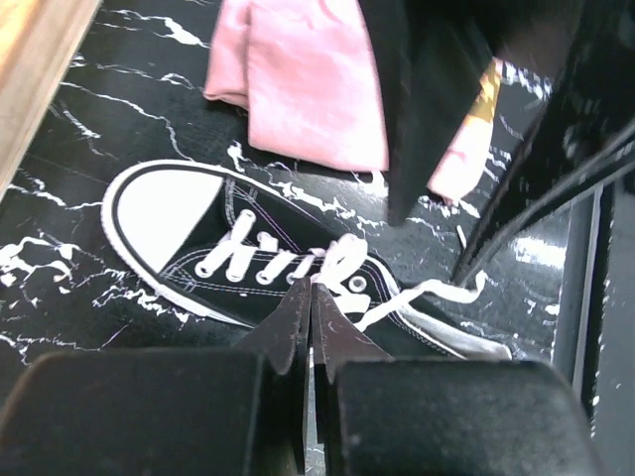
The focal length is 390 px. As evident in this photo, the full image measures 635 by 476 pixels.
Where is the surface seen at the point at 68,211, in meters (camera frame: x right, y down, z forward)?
(-0.158, -0.019, 0.242)

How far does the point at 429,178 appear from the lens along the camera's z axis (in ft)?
0.532

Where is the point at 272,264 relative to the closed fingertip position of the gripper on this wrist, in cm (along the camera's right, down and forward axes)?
(-2.3, -0.7, 6.0)

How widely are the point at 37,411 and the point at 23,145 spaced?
0.274m

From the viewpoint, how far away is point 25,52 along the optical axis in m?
0.214

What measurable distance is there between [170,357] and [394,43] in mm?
108

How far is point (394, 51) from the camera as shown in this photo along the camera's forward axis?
0.370 ft

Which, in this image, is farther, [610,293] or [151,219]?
[610,293]

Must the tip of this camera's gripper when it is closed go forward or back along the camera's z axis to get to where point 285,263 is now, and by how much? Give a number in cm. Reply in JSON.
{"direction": "forward", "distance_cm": 6.1}

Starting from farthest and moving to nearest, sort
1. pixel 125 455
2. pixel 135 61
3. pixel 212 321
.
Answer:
pixel 135 61 > pixel 212 321 > pixel 125 455

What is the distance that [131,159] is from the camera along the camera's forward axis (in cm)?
25.7

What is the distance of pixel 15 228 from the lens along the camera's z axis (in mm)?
232

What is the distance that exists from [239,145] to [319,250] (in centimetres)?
11.3

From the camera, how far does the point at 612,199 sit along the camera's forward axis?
0.357 meters

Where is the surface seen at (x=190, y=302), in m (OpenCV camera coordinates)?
(-0.074, 0.036, 0.224)

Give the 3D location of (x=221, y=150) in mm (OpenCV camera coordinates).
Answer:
(-69, -65, 274)

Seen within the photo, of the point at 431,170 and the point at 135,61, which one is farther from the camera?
the point at 135,61

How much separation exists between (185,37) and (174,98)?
0.051 meters

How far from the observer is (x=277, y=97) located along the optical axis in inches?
10.44

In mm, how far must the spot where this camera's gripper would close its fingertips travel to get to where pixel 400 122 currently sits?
69

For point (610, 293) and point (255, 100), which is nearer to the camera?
point (255, 100)

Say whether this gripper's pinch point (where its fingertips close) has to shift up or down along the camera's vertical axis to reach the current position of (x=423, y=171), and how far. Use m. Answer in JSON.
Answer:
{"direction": "up", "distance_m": 0.047}

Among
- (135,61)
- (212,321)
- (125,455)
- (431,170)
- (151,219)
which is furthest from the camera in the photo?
(135,61)

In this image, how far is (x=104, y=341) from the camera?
0.233 metres

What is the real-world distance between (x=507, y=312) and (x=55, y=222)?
329 millimetres

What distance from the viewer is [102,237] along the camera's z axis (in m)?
0.243

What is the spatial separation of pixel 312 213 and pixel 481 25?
174mm
